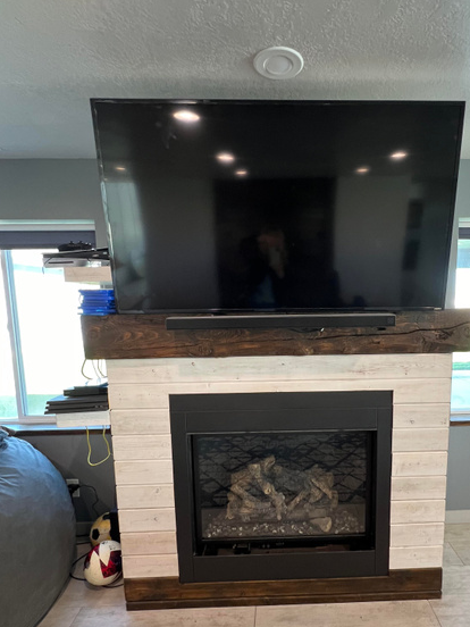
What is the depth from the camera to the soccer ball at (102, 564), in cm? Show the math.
Opposite edges: (102, 542), (102, 587)
Actual span parallel to the image plane: about 23.5 cm
Span in pixels = 587 - 542 = 45 px
Focal length: about 370 px
Depth = focal length * actual span / span in pixels = 370 * 23.5 / 45 = 193.2 cm
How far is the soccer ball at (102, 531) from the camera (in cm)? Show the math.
Opposite edges: (116, 511), (91, 547)
Actual span parallel to the image plane: about 24.3 cm
Span in pixels = sqrt((116 - 91)^2 + (547 - 511)^2) = 44 px
Depth = focal length * actual span / span in pixels = 370 * 24.3 / 44 = 204.3 cm
